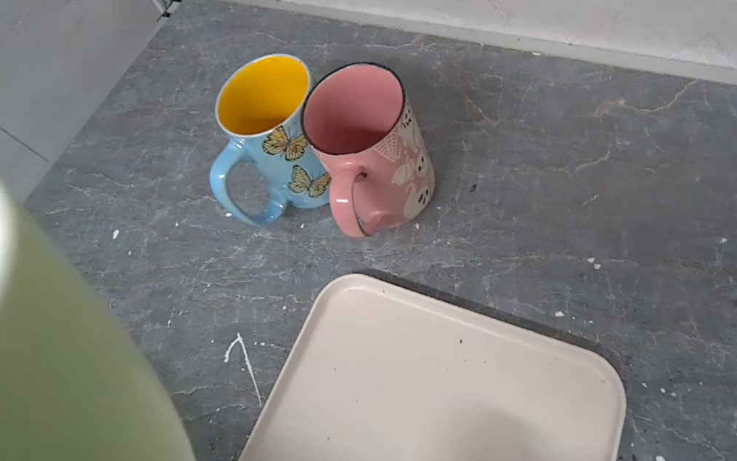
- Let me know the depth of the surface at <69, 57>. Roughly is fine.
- 735 mm
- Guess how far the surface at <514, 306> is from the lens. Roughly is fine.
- 399 mm
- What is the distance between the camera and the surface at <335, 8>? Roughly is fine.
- 660 mm
